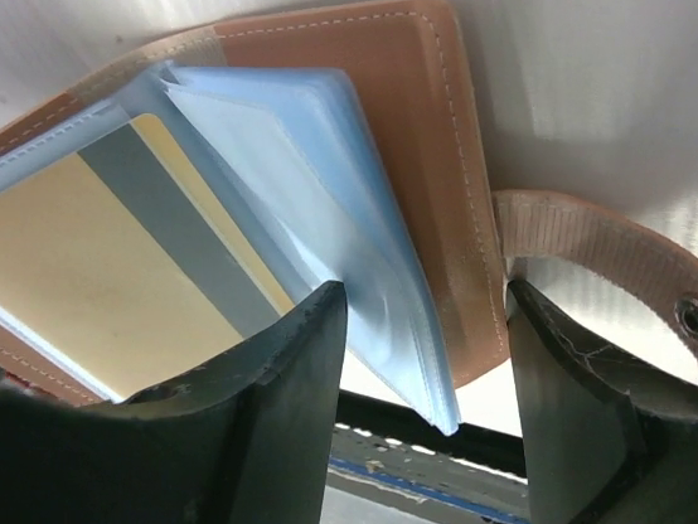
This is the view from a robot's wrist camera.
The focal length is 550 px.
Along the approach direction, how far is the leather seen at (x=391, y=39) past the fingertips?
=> About 6 mm.
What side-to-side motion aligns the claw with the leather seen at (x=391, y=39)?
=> 5 mm left.
